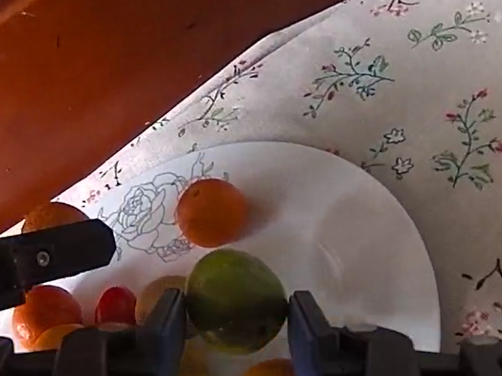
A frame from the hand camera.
Query: Which side of the image would the red cherry tomato at (x=118, y=305) move toward on its way to the green fruit at (x=234, y=295), the left or the right?
Result: right
Query: The white plate at (x=326, y=228): which way does the red cherry tomato at (x=118, y=305) have to move to get there, right or left?
Result: right
Query: Is a gripper opening of 0.013 meters wide enough to fit around the green fruit at (x=234, y=295)? Reply YES or NO.
Result: NO
Query: Look at the white plate at (x=326, y=228). Is the green fruit at (x=234, y=295) farther from the camera than that, or closer?
Result: closer
Query: Tell me whether the green fruit at (x=234, y=295) has to head closer to the camera or farther from the camera to reach the red cherry tomato at (x=118, y=305).
Result: farther
